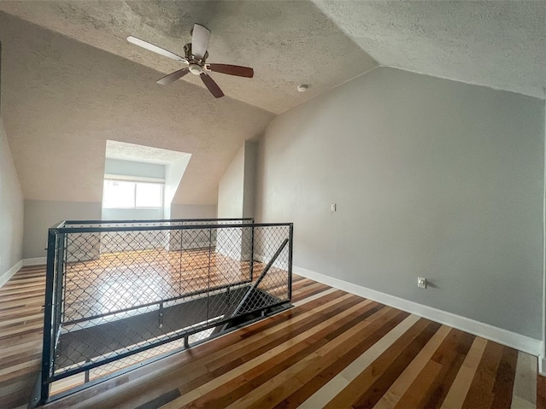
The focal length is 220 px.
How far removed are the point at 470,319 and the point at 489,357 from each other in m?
0.41

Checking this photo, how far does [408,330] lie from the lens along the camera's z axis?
2170 millimetres

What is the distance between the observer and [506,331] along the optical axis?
1.98 metres

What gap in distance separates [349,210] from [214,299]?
2.48 meters

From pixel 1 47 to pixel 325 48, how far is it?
345 cm

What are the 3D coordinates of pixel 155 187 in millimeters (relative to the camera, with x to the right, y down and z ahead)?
(-3446, -498, 6311)

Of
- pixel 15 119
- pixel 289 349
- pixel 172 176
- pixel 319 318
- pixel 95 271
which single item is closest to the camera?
pixel 289 349

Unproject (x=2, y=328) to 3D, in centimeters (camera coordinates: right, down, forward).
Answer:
(-254, 116, 202)

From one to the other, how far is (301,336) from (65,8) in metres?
3.73

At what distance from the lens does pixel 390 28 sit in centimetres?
183

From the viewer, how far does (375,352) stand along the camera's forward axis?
71.3 inches

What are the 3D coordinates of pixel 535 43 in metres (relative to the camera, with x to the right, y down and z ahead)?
(1.54, -0.95, 1.28)

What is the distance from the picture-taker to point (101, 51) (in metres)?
2.57

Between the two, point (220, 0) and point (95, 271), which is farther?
point (95, 271)

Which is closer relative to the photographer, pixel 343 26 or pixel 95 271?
pixel 343 26

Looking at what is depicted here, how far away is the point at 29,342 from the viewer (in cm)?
185

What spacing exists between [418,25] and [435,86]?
1.10m

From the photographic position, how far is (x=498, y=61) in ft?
5.30

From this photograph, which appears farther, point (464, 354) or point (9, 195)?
point (9, 195)

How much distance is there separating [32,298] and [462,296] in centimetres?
496

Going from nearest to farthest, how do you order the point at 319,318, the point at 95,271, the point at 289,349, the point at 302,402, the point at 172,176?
the point at 302,402 < the point at 289,349 < the point at 319,318 < the point at 95,271 < the point at 172,176

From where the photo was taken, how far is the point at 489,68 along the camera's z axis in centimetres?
178

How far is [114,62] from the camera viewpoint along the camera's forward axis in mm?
2717
